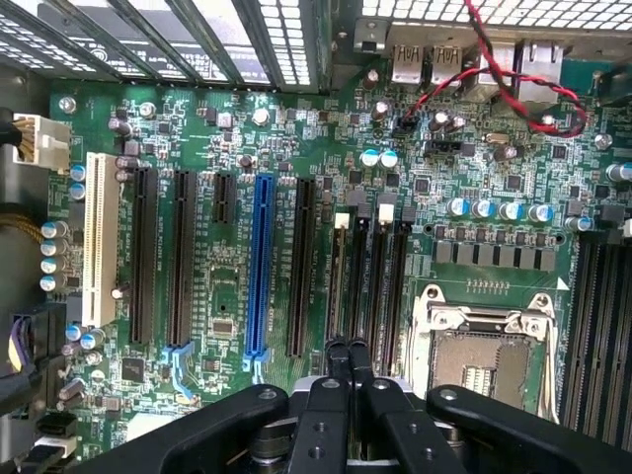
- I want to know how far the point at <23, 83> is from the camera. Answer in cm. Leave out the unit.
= 18.9
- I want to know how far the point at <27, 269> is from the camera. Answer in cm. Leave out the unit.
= 19.7
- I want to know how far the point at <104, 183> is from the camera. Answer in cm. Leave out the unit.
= 18.6
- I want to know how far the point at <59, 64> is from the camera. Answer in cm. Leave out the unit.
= 17.7
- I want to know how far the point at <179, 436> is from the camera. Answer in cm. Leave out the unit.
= 8.2
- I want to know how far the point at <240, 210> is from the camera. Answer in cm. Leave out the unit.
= 20.0
